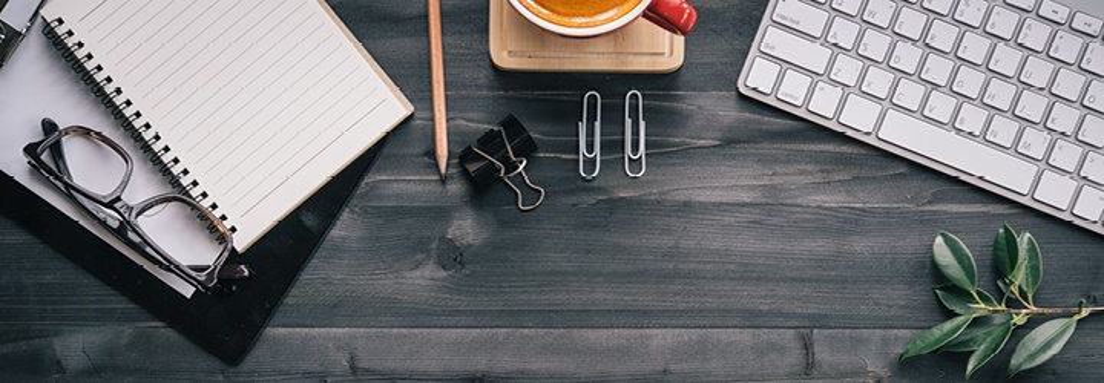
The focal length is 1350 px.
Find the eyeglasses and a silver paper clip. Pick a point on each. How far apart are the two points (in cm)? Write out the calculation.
Eyeglasses: pixel (140, 221), depth ≈ 76.2 cm
Silver paper clip: pixel (629, 135), depth ≈ 77.3 cm
Gap across the image ≈ 28.2 cm
Depth gap = 77.3 − 76.2 = 1.1 cm
Distance = √(gap across the image² + depth gap²) = √(28.2² + 1.1²) = 28.2 cm
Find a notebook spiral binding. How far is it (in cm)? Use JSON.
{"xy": [126, 114], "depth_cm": 75.8}
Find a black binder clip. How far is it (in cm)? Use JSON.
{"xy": [502, 158], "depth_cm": 76.2}
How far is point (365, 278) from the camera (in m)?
0.778
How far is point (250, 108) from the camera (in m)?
0.763
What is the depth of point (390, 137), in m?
0.774
